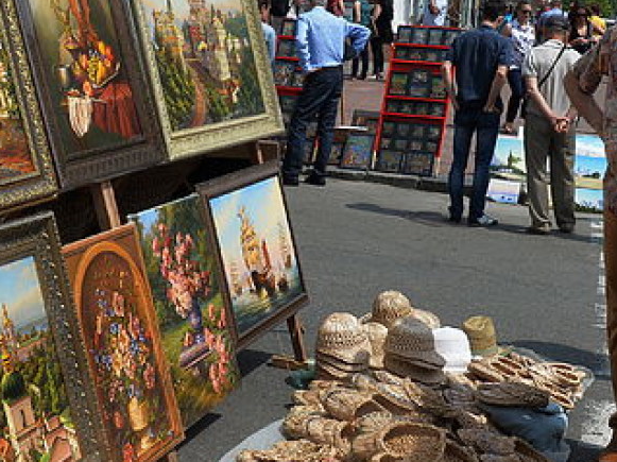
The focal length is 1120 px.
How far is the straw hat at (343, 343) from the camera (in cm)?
521.9
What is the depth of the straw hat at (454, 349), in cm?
537.9
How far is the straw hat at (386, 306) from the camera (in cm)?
574.2
